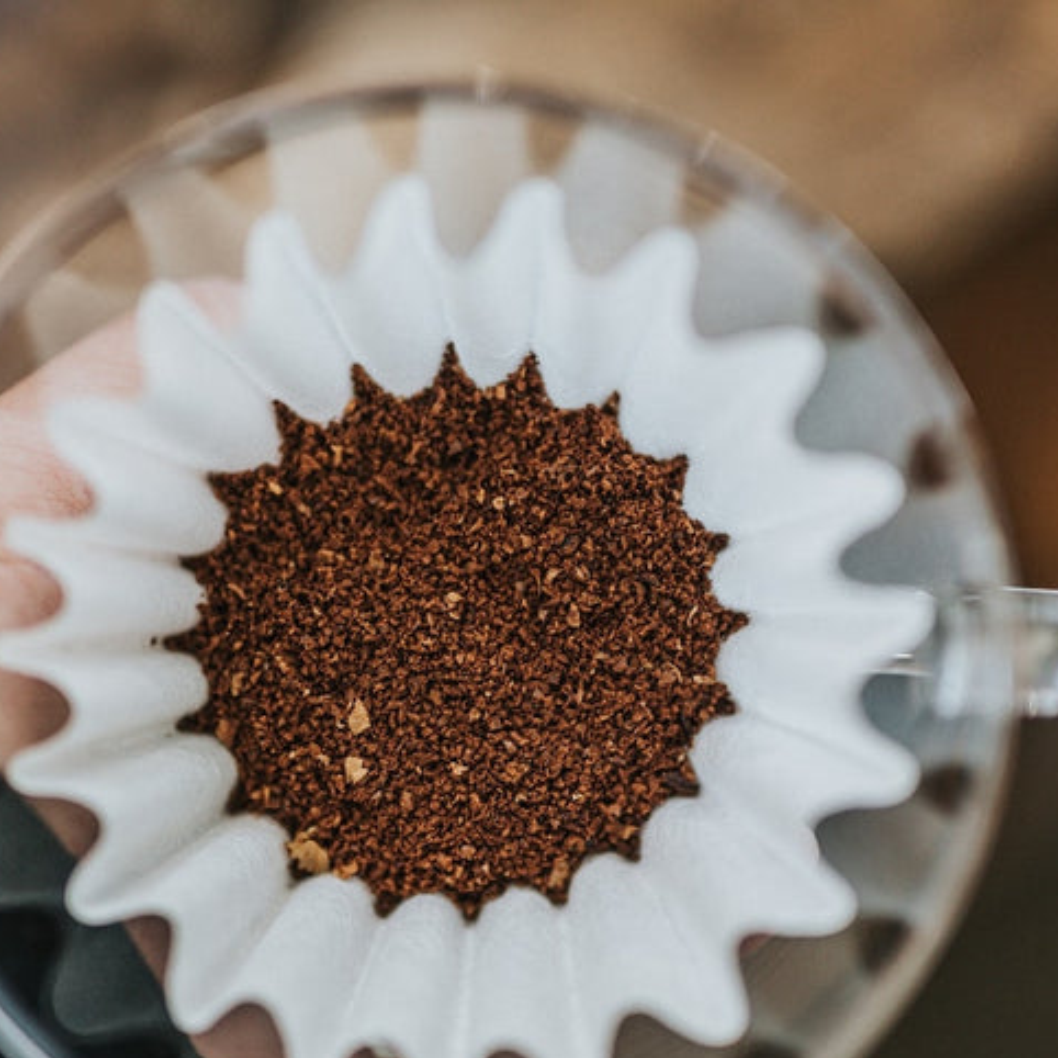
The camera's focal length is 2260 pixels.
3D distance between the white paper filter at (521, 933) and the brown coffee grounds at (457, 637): 3.1 cm
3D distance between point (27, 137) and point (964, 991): 16.3 cm
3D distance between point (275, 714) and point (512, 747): 2.5 cm
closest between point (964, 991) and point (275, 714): point (275, 714)
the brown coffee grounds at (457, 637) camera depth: 23.3 cm
